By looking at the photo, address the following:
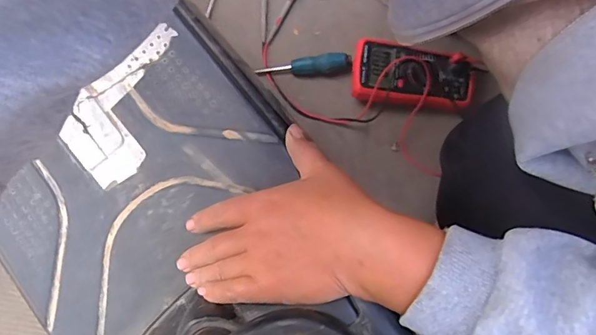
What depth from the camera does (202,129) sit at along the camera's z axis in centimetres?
38.1

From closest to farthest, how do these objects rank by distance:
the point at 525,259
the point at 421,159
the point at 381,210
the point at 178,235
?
the point at 525,259 < the point at 381,210 < the point at 178,235 < the point at 421,159

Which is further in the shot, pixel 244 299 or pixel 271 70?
pixel 271 70

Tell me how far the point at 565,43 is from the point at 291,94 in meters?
0.492

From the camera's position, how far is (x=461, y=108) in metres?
0.677

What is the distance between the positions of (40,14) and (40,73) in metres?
0.020

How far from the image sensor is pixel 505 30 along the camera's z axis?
288 millimetres

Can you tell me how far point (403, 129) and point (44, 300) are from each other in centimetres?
51.3

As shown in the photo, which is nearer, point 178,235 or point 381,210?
point 381,210

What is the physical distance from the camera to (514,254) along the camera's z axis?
25.4 centimetres

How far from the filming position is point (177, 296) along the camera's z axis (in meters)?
0.360

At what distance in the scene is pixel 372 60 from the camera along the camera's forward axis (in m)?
0.668

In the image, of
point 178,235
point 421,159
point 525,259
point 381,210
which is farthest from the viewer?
point 421,159

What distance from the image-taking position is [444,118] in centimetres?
68.3

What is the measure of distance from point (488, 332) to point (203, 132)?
259 mm

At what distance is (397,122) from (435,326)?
1.483ft

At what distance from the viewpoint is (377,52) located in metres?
0.672

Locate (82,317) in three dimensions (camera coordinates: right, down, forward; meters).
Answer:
(-0.180, 0.125, 0.374)

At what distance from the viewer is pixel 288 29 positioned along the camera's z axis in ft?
2.400

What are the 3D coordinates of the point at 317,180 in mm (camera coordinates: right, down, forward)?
(14, 9, 319)

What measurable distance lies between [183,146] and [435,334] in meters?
0.244

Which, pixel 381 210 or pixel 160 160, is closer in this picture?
pixel 381 210

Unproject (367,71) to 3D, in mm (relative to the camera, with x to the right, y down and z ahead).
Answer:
(103, -142, 662)
